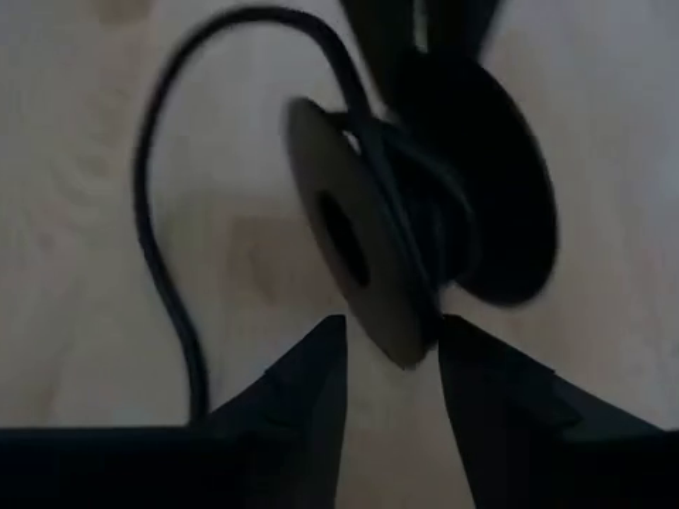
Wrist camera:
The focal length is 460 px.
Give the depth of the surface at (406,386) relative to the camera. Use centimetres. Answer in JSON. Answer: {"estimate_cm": 12.8}
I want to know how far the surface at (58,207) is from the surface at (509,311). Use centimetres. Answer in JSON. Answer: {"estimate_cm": 14.8}
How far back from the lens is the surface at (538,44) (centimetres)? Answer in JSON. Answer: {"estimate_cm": 18.9}
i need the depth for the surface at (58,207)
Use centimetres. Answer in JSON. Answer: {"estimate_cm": 15.0}
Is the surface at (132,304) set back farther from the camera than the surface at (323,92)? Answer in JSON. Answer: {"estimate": false}
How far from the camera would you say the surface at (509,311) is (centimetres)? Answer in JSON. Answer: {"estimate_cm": 13.9}
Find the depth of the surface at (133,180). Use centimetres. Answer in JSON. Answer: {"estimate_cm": 15.5}
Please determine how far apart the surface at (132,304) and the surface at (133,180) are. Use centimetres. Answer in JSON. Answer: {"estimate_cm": 4.4}
